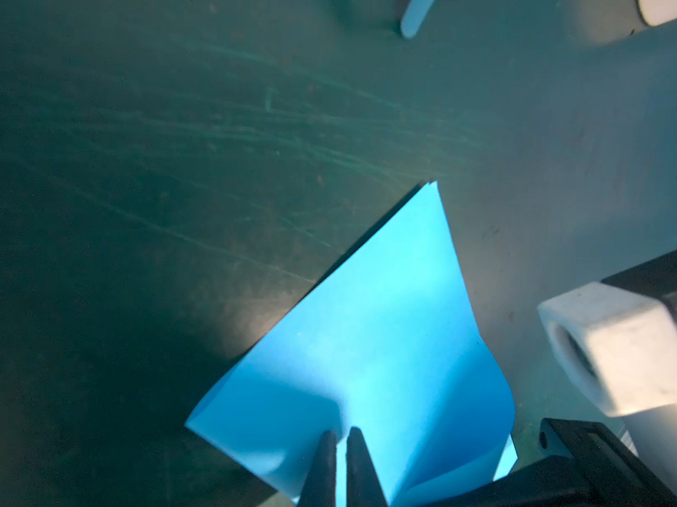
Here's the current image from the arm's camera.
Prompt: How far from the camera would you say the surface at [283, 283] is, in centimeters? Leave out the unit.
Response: 7.7

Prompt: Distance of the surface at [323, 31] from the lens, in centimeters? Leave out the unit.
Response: 7.2

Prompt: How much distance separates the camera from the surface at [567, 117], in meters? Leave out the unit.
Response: 0.141

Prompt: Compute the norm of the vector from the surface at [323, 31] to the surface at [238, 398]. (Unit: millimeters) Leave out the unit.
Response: 90

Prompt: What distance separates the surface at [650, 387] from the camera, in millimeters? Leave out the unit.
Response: 71

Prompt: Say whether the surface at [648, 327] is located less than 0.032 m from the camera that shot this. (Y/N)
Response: N

